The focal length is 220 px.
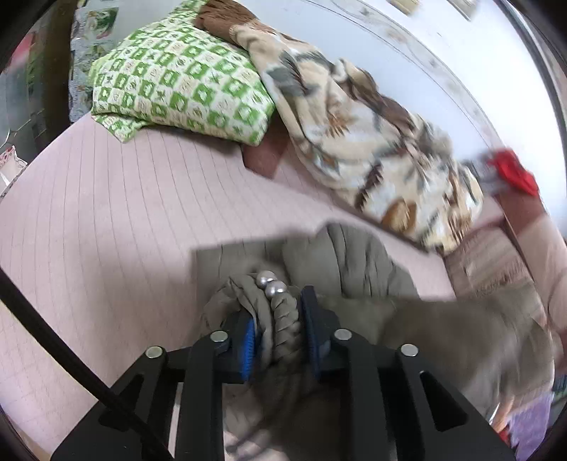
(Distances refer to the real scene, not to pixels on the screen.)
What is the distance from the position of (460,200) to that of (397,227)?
0.352 m

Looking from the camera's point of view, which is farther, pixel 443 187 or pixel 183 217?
pixel 443 187

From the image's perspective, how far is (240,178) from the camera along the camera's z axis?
0.492 metres

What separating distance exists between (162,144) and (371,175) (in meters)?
0.523

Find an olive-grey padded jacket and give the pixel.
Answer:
(358, 262)

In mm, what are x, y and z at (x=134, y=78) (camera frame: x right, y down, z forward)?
(-327, -352, 298)

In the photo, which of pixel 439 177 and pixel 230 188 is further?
pixel 439 177

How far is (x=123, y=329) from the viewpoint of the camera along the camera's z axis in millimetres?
212

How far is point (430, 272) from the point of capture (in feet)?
2.051

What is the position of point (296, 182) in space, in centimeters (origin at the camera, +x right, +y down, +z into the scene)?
(3.6, -14.2, 55.5)

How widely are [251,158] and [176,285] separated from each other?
0.368 meters

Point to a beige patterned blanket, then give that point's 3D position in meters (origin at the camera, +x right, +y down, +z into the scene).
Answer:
(371, 142), at (0.233, -0.248, 0.496)

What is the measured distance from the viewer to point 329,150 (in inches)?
18.50

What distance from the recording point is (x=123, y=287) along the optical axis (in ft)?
0.794

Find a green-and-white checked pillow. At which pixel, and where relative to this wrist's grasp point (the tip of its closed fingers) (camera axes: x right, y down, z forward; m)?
(181, 85), offset (-0.200, -0.334, 0.189)

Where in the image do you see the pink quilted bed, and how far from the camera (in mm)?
(106,220), 278 mm

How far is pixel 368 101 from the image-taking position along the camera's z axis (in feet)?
1.656

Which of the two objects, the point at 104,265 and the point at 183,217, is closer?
the point at 104,265

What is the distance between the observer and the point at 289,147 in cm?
49.0

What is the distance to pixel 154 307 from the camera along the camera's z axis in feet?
0.824

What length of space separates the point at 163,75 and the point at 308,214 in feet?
1.552
